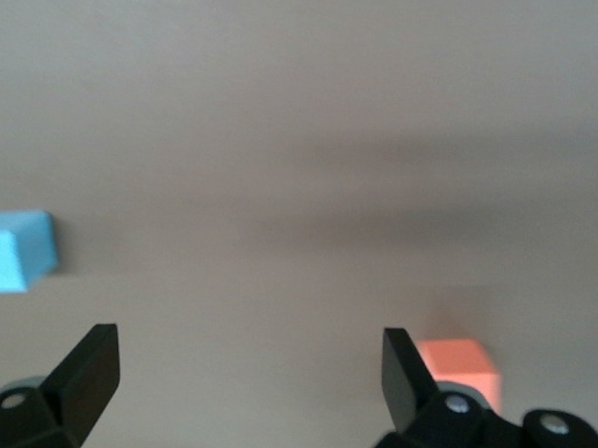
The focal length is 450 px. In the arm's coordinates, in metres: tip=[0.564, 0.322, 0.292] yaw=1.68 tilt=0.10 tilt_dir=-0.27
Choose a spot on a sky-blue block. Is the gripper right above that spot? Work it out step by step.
Sky-blue block: pixel (4, 251)
Spot straight below the gripper: (281, 169)
Gap right in the picture ≈ -0.252 m
Gap up in the picture ≈ -0.061 m
Picture right, in the arm's axes = (cos(yaw), sin(yaw)) = (cos(1.68), sin(1.68)) = (-0.109, 0.994)
Picture up, in the arm's axes = (-sin(yaw), cos(yaw)) = (-0.994, -0.109)
Move = gap right × picture right + gap up × picture up = -0.252 × (-0.109, 0.994) + (-0.061) × (-0.994, -0.109) = (0.088, -0.244) m
Target = tip + move = (0.564, 0.322) + (0.088, -0.244) = (0.652, 0.078) m
Distance to move = √(0.088² + (-0.244)²) = 0.259 m
Lined up (within 0.02 m)? 0.259 ≥ 0.02, so no
